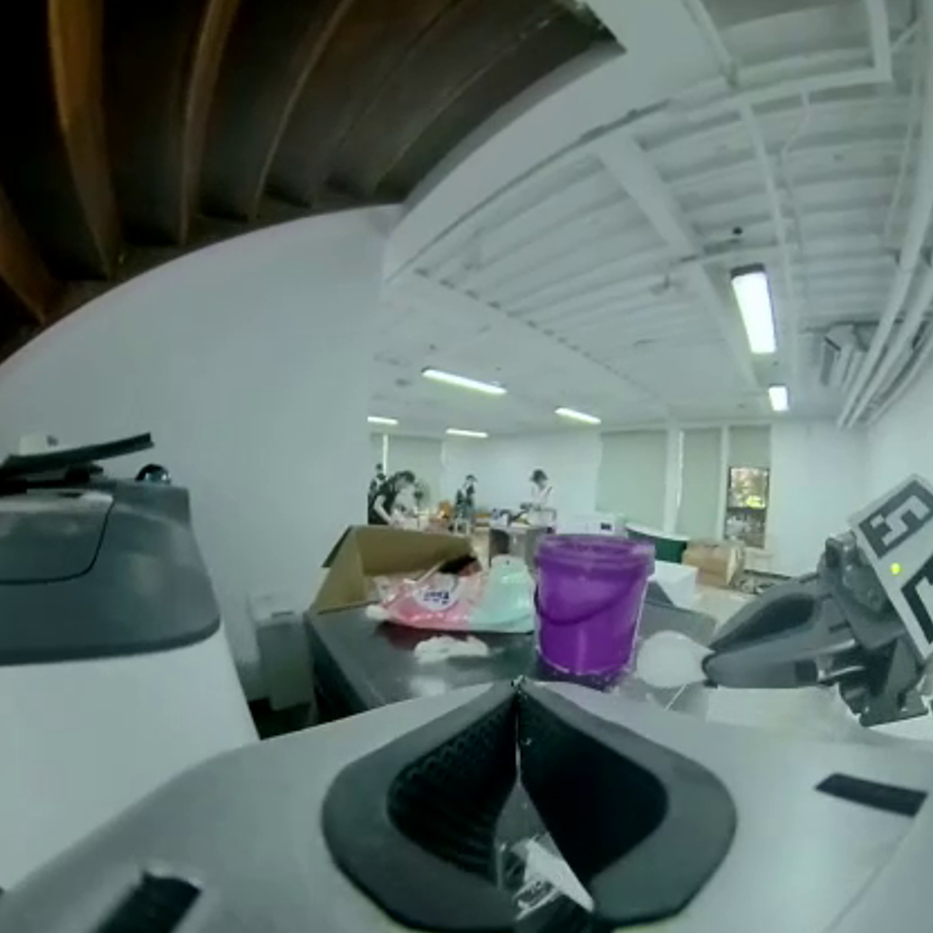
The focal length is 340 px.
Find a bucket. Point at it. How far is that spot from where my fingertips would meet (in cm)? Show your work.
Where the fingertips would meet: pixel (527, 669), depth ~ 11.0 cm
Bucket: pixel (586, 604), depth ~ 40.1 cm
Forward = object depth - fingertip depth = 40.1 - 11.0 = 29.1 cm
Right of the fingertips ~ 9.2 cm
Down from the fingertips ~ 5.8 cm
Distance = sqrt(forward**2 + right**2 + down**2) = sqrt(29.1**2 + 9.2**2 + 5.8**2) = 31.1 cm
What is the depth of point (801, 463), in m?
4.083
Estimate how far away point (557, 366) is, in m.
3.866
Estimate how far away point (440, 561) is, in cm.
135.5
